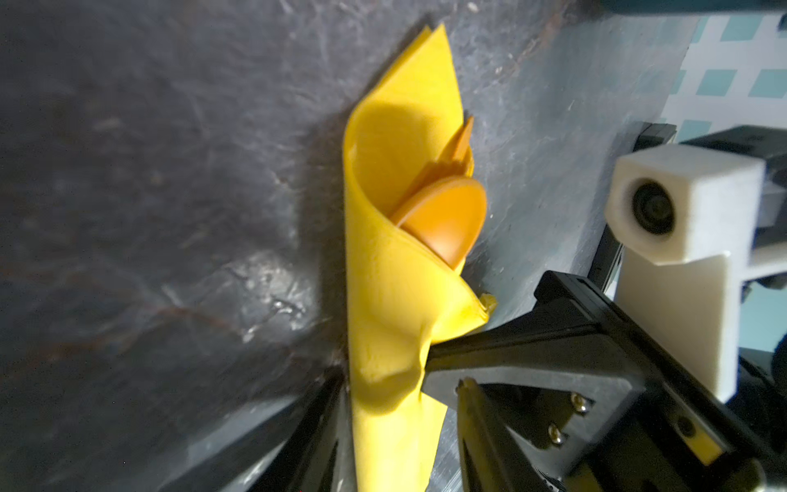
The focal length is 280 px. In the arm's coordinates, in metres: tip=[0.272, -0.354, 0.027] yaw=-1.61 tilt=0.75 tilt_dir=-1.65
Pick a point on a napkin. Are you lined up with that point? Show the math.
Napkin: at (383, 306)
Going straight down, the gripper lands at: (395, 396)
Error right in the picture ~ 0.000 m
Error up in the picture ~ 0.035 m
Picture right, in the arm's axes = (cos(yaw), sin(yaw)) = (cos(-1.61), sin(-1.61)) = (-0.039, -0.999)
Picture up, in the arm's axes = (-sin(yaw), cos(yaw)) = (0.999, -0.039)
Move = error right * picture right + error up * picture up = 0.000 * (-0.039, -0.999) + 0.035 * (0.999, -0.039) = (0.035, -0.001) m
Target = tip + move = (0.272, -0.354) + (0.035, -0.001) = (0.307, -0.355) m
Distance to move = sqrt(0.035**2 + (-0.001)**2) = 0.035 m
Lined up (within 0.02 m)? 0.035 >= 0.02, so no
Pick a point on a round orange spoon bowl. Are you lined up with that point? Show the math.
Round orange spoon bowl: at (447, 230)
Going straight down, the gripper lands at: (395, 396)
Error right in the picture ~ 0.023 m
Error up in the picture ~ 0.052 m
Picture right, in the arm's axes = (cos(yaw), sin(yaw)) = (cos(-1.61), sin(-1.61)) = (-0.039, -0.999)
Picture up, in the arm's axes = (-sin(yaw), cos(yaw)) = (0.999, -0.039)
Move = error right * picture right + error up * picture up = 0.023 * (-0.039, -0.999) + 0.052 * (0.999, -0.039) = (0.051, -0.025) m
Target = tip + move = (0.272, -0.354) + (0.051, -0.025) = (0.323, -0.379) m
Distance to move = sqrt(0.051**2 + (-0.025)**2) = 0.057 m
Lined up (within 0.02 m)? 0.057 >= 0.02, so no
